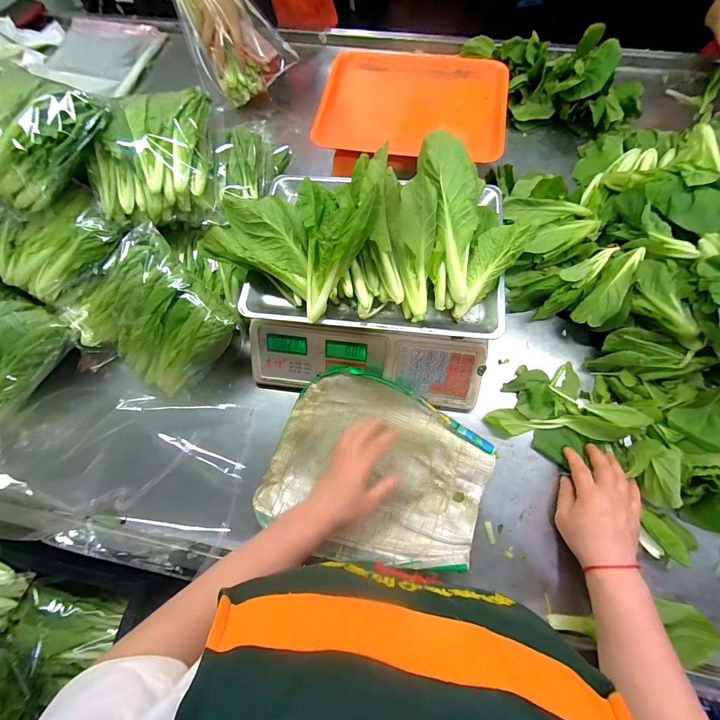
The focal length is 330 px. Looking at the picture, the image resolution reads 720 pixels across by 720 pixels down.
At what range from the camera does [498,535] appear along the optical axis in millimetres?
435

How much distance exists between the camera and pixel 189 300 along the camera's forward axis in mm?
438

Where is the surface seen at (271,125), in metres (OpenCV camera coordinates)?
(-0.205, -0.543, 0.775)

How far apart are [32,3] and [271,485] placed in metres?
1.28

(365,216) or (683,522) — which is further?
(683,522)

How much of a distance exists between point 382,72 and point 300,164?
323mm

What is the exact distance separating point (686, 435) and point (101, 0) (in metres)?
1.72

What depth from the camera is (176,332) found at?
17.70 inches

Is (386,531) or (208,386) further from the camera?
(208,386)

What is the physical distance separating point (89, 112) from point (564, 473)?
78.7 cm

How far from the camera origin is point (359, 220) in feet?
1.23

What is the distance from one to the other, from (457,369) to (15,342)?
60.6 cm

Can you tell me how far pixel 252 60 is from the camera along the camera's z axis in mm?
664

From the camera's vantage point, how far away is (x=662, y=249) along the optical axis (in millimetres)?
463

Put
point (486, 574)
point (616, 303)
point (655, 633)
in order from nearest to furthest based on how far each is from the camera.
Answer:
point (655, 633)
point (486, 574)
point (616, 303)

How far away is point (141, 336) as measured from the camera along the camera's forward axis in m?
0.46

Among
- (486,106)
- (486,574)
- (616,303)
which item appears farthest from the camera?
(486,106)

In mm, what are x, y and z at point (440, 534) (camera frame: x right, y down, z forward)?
(101, 220, 422)

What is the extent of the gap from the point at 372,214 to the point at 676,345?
43.9cm

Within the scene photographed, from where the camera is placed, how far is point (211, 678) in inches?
7.33

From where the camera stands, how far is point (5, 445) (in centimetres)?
50.9

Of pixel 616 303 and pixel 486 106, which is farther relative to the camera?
pixel 486 106

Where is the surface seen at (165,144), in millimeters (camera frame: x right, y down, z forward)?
(-268, -298, 462)
